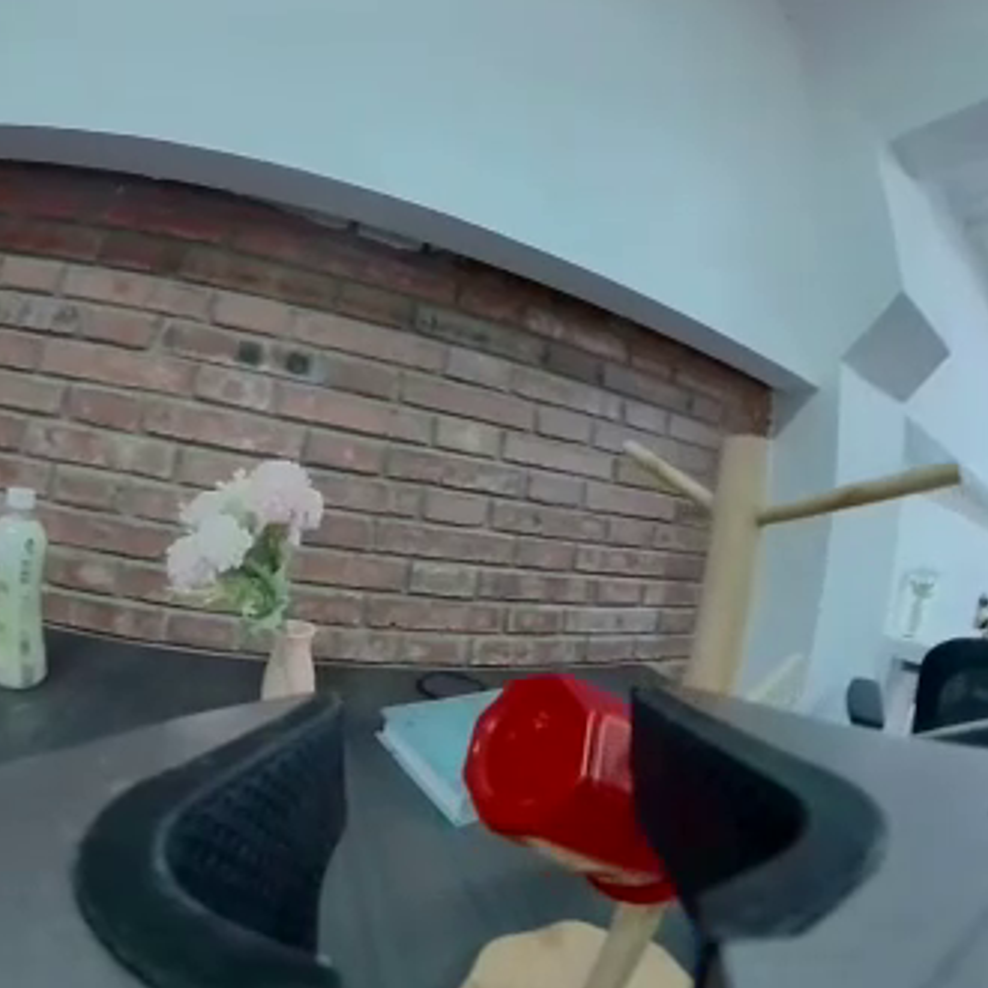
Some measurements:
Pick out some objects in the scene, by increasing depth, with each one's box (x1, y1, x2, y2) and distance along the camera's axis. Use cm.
flower vase: [260, 620, 314, 701], 41.3 cm
blue book: [377, 689, 500, 826], 42.9 cm

